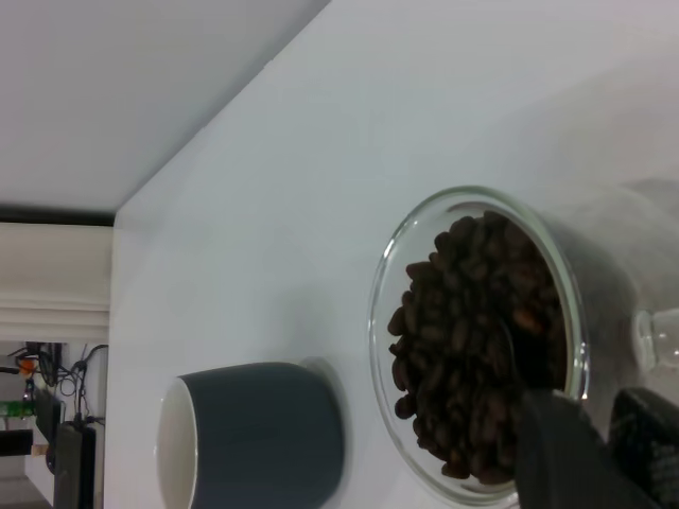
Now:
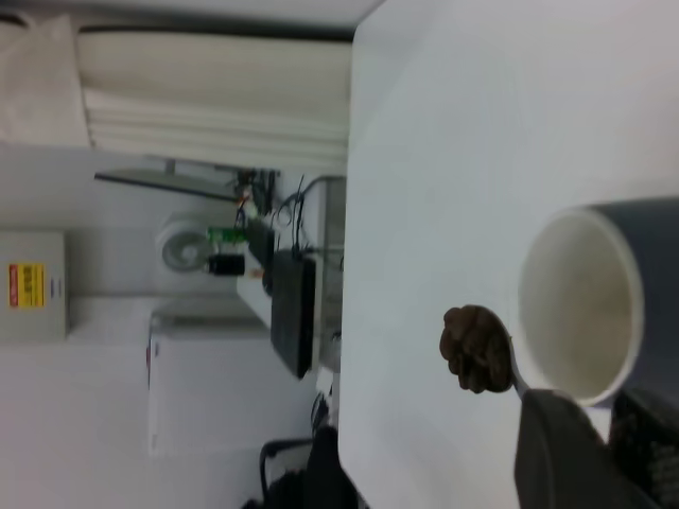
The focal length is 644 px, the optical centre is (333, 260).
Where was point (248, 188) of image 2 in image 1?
[36, 358]
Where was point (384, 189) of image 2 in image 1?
[134, 358]
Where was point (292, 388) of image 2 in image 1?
out of view
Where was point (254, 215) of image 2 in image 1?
[42, 386]
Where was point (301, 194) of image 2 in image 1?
[84, 362]
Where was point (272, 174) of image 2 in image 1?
[58, 344]
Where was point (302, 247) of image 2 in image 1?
[84, 417]
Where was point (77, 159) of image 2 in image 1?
out of view
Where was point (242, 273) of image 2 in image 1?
[29, 450]
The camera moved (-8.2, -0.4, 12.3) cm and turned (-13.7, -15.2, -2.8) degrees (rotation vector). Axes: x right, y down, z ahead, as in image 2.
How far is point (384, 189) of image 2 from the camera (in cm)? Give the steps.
Match in image 1: (134, 358)
Lens distortion: small
Without the rotation = (134, 358) rotated by (13.7, 15.2, 2.8) degrees = (312, 196)
Disparity in x = 312 − 384 = -72 px
Pixels from centre = 312 − 333 = -21 px
Depth = (focal length × move right − pixels from centre × move ahead) ÷ disparity = (644 × (-8.2) − (-21) × 12.3) ÷ (-72) = (-5280.8 − (-258.3)) ÷ (-72) = -5022.5 ÷ (-72) = 69.8 cm
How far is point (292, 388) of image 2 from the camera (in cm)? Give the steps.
Match in image 1: out of view, so can't triangulate
Depth by eye ≈ 275.9 cm
